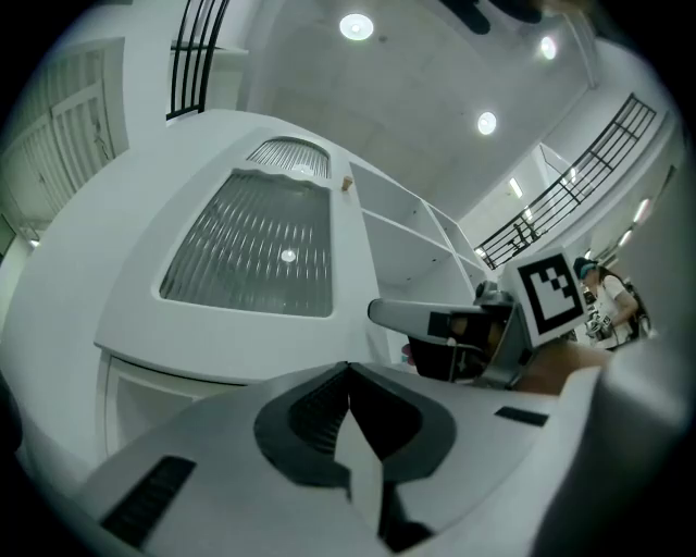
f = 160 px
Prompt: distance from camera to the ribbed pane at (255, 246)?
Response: It's 183 mm away.

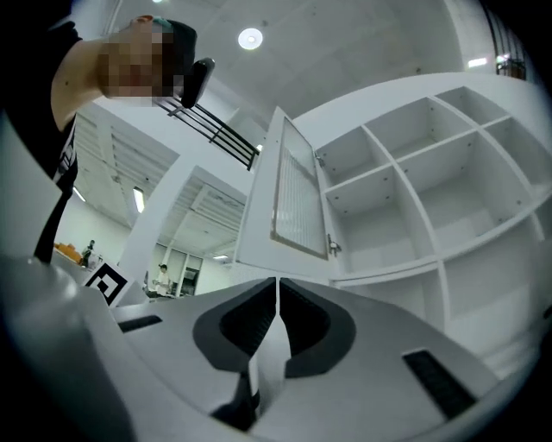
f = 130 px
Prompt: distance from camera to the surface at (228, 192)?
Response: It's 1764 mm away.

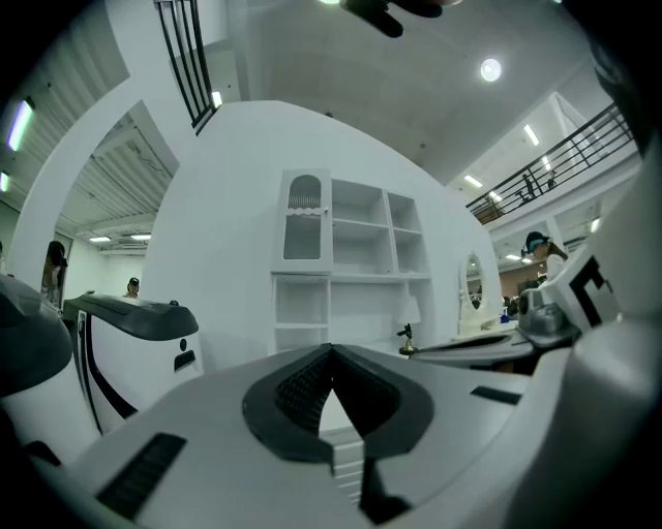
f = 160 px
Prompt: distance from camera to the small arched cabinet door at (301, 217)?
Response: It's 811 mm away.

